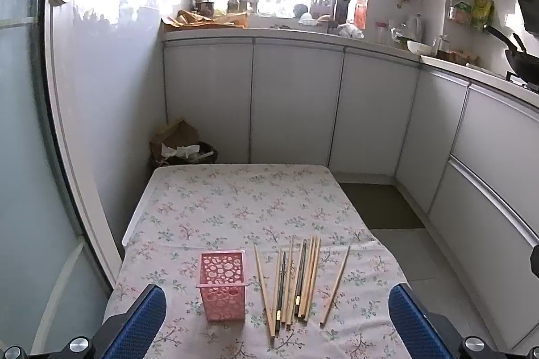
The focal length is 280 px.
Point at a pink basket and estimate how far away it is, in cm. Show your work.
Position in the image: (223, 285)
Edge pixels: (197, 286), (247, 285)
Apparent size = √((247 − 197)² + (286 − 285)²) = 50 px
True size ≈ 7.3 cm
Distance = focal length × true size ÷ apparent size = 280 × 7.3 ÷ 50 = 40.9 cm
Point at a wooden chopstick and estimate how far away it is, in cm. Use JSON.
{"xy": [342, 269], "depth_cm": 55.6}
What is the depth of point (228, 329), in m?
0.42
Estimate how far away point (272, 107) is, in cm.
118.6
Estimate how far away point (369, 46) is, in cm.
102.4
